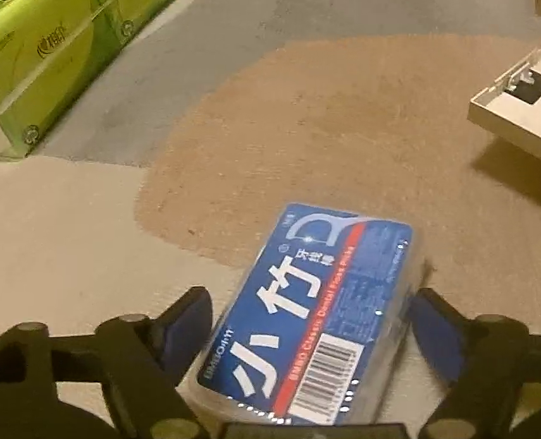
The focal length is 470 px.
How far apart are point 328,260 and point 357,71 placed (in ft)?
0.501

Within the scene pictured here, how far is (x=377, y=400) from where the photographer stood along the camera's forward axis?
14.2 cm

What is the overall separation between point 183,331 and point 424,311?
2.57 inches

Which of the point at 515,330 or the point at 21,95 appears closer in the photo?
the point at 515,330

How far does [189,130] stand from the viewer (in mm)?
269

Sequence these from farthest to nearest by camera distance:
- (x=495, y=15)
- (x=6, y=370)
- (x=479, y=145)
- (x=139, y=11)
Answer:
(x=139, y=11) > (x=495, y=15) > (x=479, y=145) > (x=6, y=370)

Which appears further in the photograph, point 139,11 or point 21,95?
point 139,11

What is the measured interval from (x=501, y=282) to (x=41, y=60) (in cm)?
31.1

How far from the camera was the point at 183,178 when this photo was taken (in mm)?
244

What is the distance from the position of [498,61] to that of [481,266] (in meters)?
0.139

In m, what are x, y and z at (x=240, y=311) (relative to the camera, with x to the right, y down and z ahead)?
(-0.010, 0.030, 0.150)

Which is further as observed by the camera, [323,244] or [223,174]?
[223,174]

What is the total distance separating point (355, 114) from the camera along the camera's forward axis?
241mm

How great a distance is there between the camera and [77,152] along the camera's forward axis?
288 mm

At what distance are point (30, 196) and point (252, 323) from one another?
0.663ft

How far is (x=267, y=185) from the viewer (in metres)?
0.225

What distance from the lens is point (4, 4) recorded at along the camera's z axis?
0.268 m

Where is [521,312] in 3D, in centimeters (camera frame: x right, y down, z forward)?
(9.0, 3.5, 15.2)

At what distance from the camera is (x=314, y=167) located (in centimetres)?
22.5

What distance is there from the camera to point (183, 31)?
1.166 ft

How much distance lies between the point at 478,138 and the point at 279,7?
0.207 meters

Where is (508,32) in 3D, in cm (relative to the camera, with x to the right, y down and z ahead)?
(14.8, -11.6, 25.2)

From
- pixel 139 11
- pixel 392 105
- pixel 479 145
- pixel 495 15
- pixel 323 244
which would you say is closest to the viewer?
pixel 323 244
